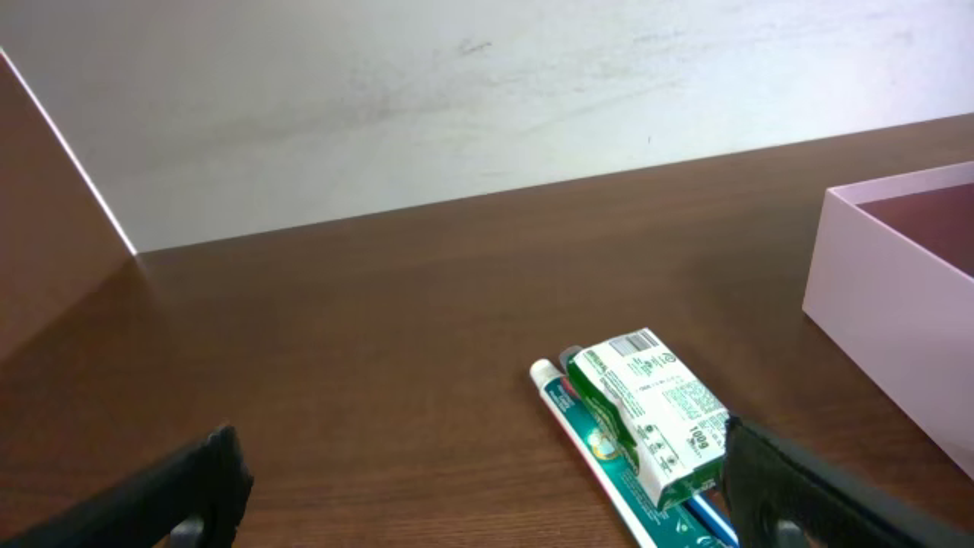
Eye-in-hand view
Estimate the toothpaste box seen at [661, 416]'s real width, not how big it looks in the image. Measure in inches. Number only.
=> 2.1
